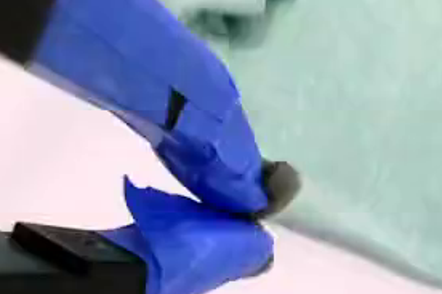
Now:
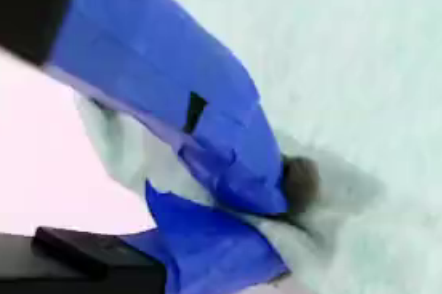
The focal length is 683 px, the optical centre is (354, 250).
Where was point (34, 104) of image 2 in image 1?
[15, 123]
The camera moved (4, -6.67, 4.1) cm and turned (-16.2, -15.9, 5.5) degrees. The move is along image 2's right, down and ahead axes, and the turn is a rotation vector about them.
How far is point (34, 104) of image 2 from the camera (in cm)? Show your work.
Match in image 1: (15, 123)
Lens distortion: too large to triangulate
Depth ≈ 22.0 cm
